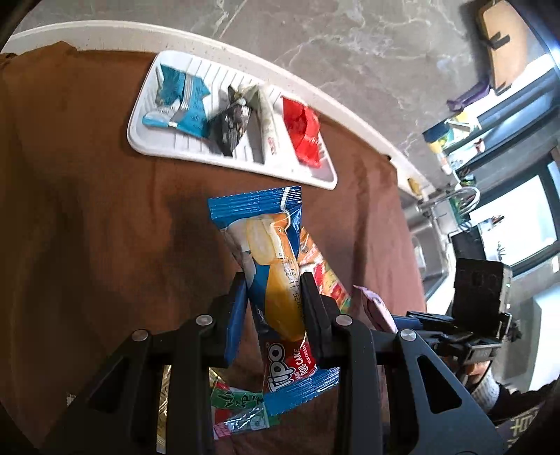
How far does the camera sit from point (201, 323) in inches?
2.90

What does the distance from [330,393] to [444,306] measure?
0.955m

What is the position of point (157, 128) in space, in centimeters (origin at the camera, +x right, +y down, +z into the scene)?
(-13.4, -11.5, 20.1)

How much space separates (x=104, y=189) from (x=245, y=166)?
15.8cm

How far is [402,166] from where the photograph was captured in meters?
0.790

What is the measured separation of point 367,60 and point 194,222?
45.6cm

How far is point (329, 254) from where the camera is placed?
12.09 inches

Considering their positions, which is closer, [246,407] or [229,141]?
[246,407]

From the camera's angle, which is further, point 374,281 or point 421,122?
point 421,122

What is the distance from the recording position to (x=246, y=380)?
0.172 metres

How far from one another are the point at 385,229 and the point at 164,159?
1.552ft

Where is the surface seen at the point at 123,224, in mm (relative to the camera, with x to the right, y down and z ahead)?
(-134, -4, 158)

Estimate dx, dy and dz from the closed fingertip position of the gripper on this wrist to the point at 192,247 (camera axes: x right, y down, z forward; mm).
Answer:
(-77, -18, 64)

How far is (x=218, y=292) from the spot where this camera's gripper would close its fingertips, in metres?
0.085

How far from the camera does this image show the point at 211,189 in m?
0.229

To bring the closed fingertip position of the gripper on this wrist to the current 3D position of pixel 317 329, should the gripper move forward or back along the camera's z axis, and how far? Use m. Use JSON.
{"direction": "back", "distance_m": 0.055}

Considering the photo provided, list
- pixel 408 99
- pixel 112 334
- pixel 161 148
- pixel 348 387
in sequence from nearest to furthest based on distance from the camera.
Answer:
pixel 348 387 → pixel 112 334 → pixel 161 148 → pixel 408 99

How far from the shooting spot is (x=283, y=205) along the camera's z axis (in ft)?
0.428

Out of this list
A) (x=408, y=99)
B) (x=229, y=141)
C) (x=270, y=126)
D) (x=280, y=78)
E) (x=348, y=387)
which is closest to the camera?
(x=348, y=387)

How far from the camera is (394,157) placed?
70.8 cm

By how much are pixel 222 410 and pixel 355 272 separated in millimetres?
280

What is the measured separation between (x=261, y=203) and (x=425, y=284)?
1.296m

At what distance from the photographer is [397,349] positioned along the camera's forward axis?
61 mm

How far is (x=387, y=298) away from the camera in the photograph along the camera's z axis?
0.377 meters

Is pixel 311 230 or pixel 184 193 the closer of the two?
pixel 184 193

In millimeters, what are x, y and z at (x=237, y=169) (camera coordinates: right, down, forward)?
(-46, -75, 261)

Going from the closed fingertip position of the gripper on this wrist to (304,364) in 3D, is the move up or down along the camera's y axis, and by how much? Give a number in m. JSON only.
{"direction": "down", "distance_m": 0.038}
